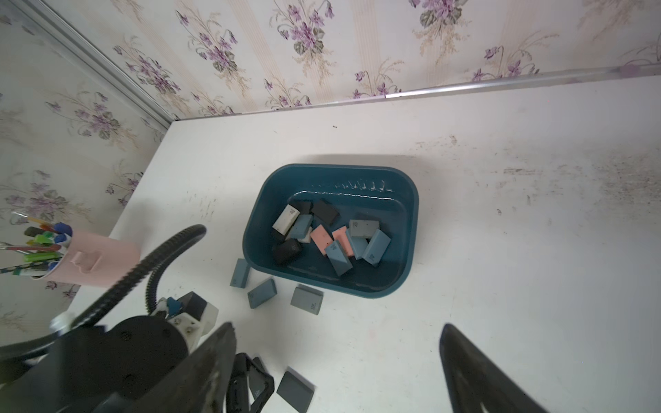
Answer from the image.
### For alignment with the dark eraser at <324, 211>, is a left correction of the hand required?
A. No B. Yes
B

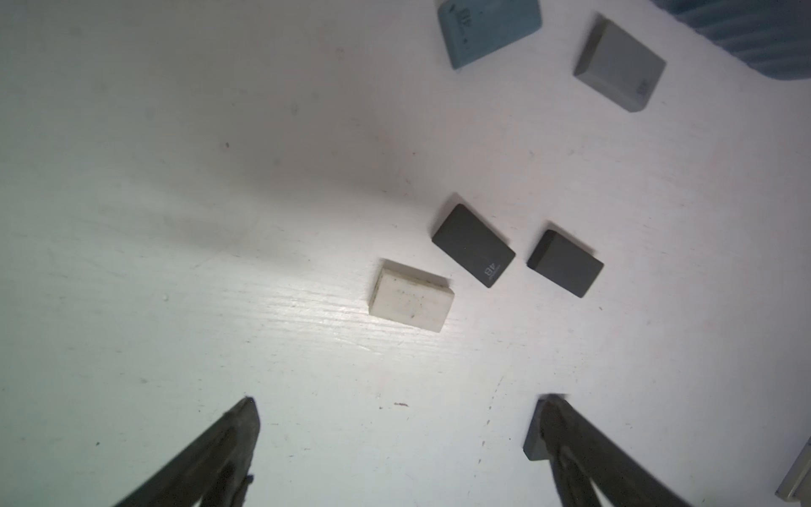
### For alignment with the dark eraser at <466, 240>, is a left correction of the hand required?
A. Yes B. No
B

